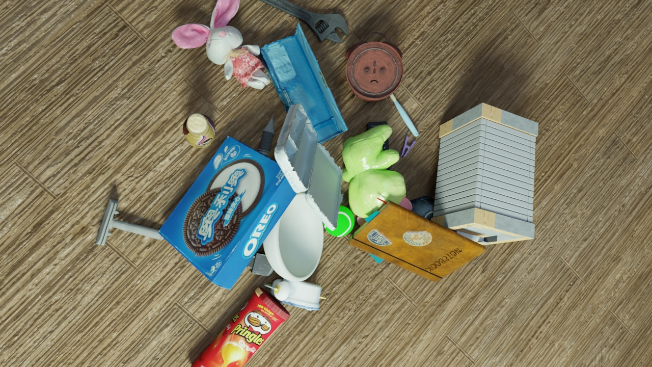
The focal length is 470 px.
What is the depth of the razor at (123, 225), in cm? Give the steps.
Opposite edges: (96, 238), (163, 238)
Real size across the line of sight ≈ 12.9 cm
Size in pixels = 163 - 96 = 67 px
Distance from the camera = focal length × real size / size in pixels = 470 × 12.9 / 67 = 90.5 cm
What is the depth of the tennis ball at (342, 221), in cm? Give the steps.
Opposite edges: (351, 210), (332, 236)
Real size across the line of sight ≈ 6.6 cm
Size in pixels = √((351 - 332)² + (236 - 210)²) = 32 px
Distance from the camera = focal length × real size / size in pixels = 470 × 6.6 / 32 = 96.9 cm
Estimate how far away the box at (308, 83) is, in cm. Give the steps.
Opposite edges: (278, 40), (327, 141)
Real size across the line of sight ≈ 22.6 cm
Size in pixels = √((327 - 278)² + (141 - 40)²) = 112 px
Distance from the camera = focal length × real size / size in pixels = 470 × 22.6 / 112 = 94.8 cm
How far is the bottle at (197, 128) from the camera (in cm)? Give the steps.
Opposite edges: (198, 113), (198, 147)
Real size across the line of sight ≈ 6.4 cm
Size in pixels = 147 - 113 = 34 px
Distance from the camera = focal length × real size / size in pixels = 470 × 6.4 / 34 = 88.5 cm
